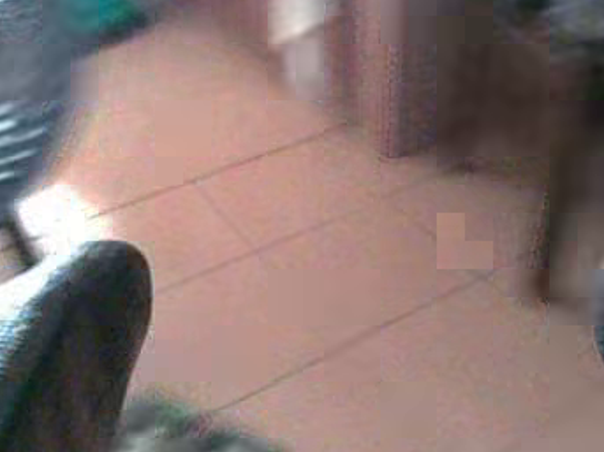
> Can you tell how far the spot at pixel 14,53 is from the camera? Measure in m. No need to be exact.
0.43 m
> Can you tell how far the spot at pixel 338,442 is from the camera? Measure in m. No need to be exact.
0.92 m
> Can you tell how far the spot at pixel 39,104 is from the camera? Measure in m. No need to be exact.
0.44 m
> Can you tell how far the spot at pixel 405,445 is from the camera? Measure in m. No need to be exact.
0.91 m
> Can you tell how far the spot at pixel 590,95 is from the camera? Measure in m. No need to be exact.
0.90 m
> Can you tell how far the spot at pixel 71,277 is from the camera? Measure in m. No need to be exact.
0.08 m
